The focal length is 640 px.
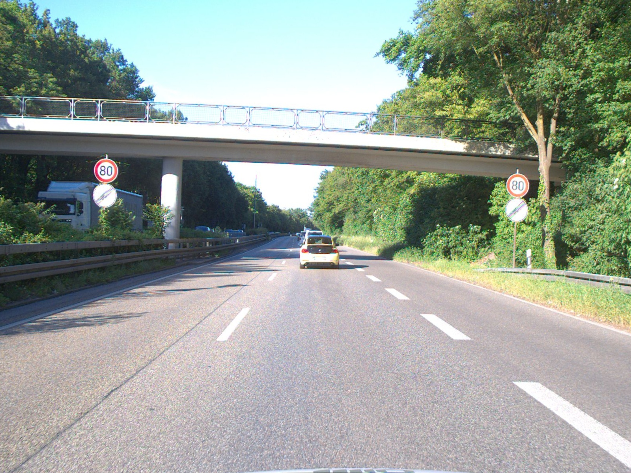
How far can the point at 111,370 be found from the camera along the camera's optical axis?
7.28m

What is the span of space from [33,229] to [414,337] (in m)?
11.1

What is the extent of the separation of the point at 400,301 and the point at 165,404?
392 inches

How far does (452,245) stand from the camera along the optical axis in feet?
123

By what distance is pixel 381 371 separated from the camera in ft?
24.0

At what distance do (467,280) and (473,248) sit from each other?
1544 centimetres

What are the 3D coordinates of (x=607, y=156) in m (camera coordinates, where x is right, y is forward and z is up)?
(9.85, 21.27, 2.57)

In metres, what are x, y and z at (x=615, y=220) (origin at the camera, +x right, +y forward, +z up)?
(7.64, 16.02, 0.38)

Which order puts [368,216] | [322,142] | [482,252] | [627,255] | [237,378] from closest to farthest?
[237,378] < [627,255] < [322,142] < [482,252] < [368,216]

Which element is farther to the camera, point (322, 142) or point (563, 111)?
point (322, 142)

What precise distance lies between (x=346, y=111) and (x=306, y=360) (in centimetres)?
2425

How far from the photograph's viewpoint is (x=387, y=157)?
107ft

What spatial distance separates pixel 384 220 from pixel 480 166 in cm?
3078

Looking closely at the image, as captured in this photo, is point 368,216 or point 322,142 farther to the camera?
point 368,216

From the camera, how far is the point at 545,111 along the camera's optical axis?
2440 centimetres

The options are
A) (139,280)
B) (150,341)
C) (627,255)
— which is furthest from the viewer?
(139,280)

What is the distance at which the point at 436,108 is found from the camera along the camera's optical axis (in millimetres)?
49286

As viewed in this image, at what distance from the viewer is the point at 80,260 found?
17724mm

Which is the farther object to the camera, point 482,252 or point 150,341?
point 482,252

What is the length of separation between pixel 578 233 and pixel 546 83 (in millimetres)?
7685

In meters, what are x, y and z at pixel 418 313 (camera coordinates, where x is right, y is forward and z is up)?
(2.10, 12.95, -1.49)

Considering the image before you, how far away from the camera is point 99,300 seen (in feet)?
47.2

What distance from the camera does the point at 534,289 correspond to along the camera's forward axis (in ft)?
53.1
